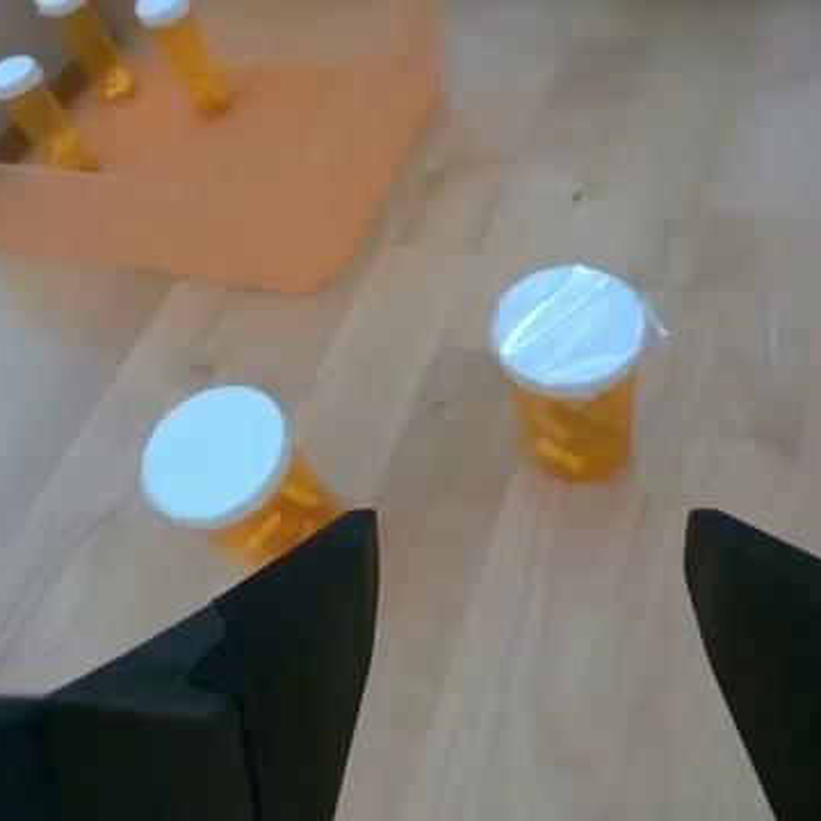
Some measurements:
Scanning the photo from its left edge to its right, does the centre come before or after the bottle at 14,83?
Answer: After.
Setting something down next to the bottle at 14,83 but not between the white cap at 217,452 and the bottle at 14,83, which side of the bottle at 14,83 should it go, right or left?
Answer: Left.
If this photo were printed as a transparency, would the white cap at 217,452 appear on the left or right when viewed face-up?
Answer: Left.
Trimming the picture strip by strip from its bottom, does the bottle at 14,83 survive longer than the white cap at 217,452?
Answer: Yes.
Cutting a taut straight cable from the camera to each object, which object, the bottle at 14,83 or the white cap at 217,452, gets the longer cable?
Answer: The bottle.
